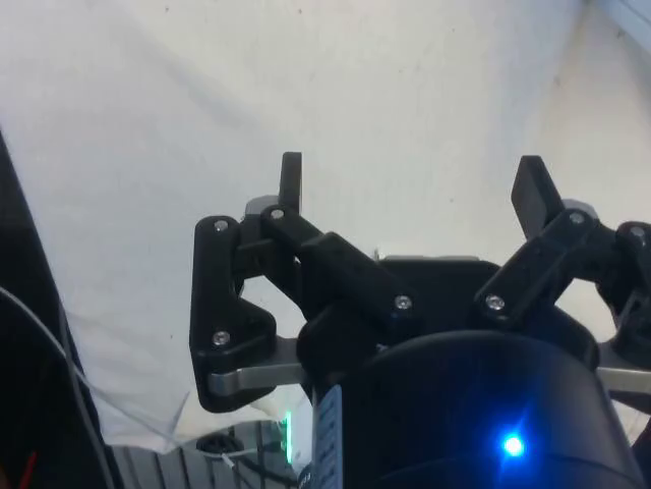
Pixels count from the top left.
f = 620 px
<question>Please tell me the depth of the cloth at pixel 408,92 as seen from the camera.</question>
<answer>~592 millimetres.</answer>
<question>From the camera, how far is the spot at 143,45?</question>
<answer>~558 millimetres.</answer>
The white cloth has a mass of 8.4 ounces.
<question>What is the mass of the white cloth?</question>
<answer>8.4 ounces</answer>
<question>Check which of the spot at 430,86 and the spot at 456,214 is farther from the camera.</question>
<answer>The spot at 456,214.</answer>
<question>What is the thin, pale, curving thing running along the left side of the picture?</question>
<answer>A cable.</answer>
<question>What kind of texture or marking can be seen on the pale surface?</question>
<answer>It has soft wrinkles and a few tiny dark specks.</answer>
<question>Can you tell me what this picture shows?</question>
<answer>A black two-fingered robotic gripper with a glowing blue light is held open above a white cloth-covered surface, with some cables at the lower left.</answer>
